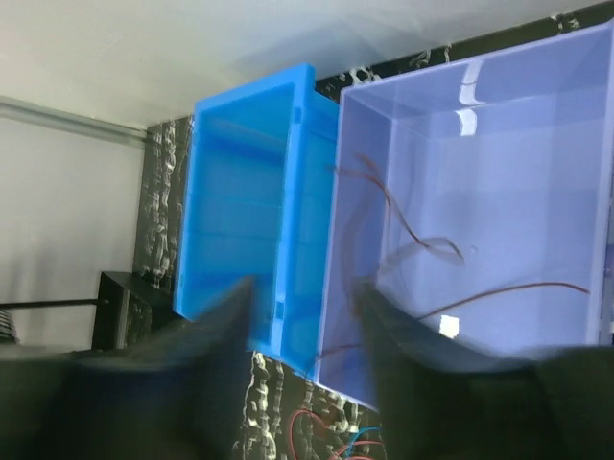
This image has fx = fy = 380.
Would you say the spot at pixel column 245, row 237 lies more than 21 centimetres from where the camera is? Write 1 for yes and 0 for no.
1
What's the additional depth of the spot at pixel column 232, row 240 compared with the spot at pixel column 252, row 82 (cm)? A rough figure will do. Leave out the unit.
9
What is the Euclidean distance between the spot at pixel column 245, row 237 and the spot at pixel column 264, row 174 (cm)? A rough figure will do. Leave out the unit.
7
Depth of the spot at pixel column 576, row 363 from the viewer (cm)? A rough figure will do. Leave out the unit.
3
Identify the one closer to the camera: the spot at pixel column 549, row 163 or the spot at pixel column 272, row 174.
spot at pixel column 549, row 163
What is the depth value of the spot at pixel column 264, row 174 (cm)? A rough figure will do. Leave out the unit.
41
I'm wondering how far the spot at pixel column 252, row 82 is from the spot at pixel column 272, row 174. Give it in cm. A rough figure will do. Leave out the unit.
13
